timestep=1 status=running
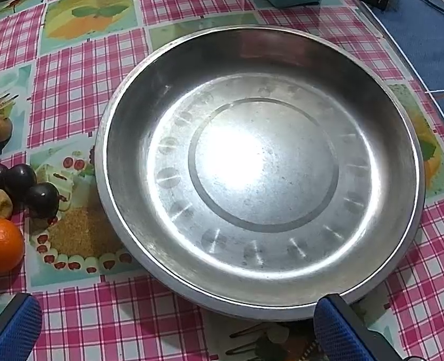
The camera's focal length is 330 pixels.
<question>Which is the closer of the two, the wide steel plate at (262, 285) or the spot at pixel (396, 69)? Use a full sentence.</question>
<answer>The nearer to the camera, of the wide steel plate at (262, 285) and the spot at pixel (396, 69), is the wide steel plate at (262, 285).</answer>
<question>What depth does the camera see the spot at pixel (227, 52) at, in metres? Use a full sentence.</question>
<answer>The distance between the lens and the spot at pixel (227, 52) is 0.271 meters.</answer>
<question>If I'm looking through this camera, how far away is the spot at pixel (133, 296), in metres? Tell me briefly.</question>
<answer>The depth of the spot at pixel (133, 296) is 0.199 meters.</answer>
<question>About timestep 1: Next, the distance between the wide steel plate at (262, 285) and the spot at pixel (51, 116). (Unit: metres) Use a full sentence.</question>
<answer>A string stretched from the wide steel plate at (262, 285) to the spot at pixel (51, 116) would measure 0.229 meters.</answer>
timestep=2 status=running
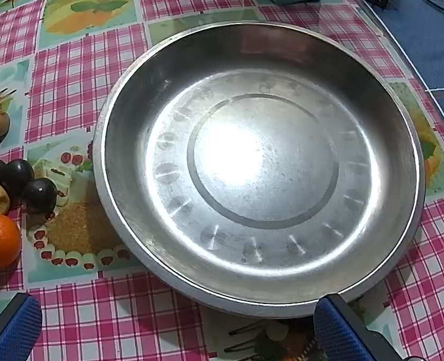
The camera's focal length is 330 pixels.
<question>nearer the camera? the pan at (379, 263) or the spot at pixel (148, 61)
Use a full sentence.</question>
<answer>Of the pan at (379, 263) and the spot at pixel (148, 61), the one in front from the camera's view is the pan at (379, 263).</answer>
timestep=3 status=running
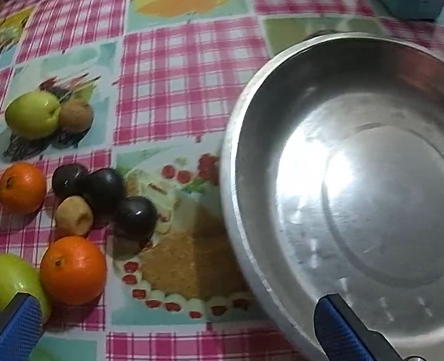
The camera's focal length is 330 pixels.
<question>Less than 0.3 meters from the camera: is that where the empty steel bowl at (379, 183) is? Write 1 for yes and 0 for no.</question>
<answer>1</answer>
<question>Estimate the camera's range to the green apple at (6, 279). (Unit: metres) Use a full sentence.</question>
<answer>The scene depth at the green apple at (6, 279) is 0.150 meters.</answer>
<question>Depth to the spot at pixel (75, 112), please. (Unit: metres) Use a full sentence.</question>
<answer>The spot at pixel (75, 112) lies at roughly 0.213 meters from the camera.</answer>
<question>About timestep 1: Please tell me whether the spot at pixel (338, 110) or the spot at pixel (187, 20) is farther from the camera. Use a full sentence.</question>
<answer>From the camera's viewpoint, the farther of the spot at pixel (338, 110) and the spot at pixel (187, 20) is the spot at pixel (187, 20).</answer>
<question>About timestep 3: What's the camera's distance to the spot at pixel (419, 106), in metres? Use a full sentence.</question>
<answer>Relative to the camera, the spot at pixel (419, 106) sits at a depth of 0.219 meters.</answer>
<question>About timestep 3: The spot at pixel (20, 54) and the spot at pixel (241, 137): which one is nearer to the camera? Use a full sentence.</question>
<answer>Of the spot at pixel (20, 54) and the spot at pixel (241, 137), the shallower in depth is the spot at pixel (241, 137).</answer>
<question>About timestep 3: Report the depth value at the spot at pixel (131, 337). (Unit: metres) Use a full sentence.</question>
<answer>In camera coordinates, the spot at pixel (131, 337) has a depth of 0.167 meters.</answer>
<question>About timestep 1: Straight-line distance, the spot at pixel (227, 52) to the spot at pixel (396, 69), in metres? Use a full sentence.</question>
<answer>The direct distance between the spot at pixel (227, 52) and the spot at pixel (396, 69) works out to 0.180 meters.</answer>
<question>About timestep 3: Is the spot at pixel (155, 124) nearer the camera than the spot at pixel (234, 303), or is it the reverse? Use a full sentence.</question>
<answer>From the camera's viewpoint, the closer of the spot at pixel (155, 124) and the spot at pixel (234, 303) is the spot at pixel (234, 303).</answer>
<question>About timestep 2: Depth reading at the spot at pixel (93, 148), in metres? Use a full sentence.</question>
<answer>From the lens, the spot at pixel (93, 148) is about 0.203 meters away.</answer>
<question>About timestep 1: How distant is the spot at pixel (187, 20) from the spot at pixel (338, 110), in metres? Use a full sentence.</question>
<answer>From the spot at pixel (338, 110) to the spot at pixel (187, 20) it is 0.180 meters.</answer>
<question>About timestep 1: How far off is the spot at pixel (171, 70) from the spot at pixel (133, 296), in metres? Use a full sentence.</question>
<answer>The direct distance between the spot at pixel (133, 296) and the spot at pixel (171, 70) works out to 0.178 meters.</answer>
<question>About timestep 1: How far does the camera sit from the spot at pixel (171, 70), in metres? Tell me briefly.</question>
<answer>The depth of the spot at pixel (171, 70) is 0.258 meters.</answer>
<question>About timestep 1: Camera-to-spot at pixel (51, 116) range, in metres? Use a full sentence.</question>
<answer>Relative to the camera, the spot at pixel (51, 116) sits at a depth of 0.263 meters.</answer>
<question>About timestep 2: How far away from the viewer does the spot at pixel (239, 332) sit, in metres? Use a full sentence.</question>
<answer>From where the picture was taken, the spot at pixel (239, 332) is about 0.183 meters away.</answer>
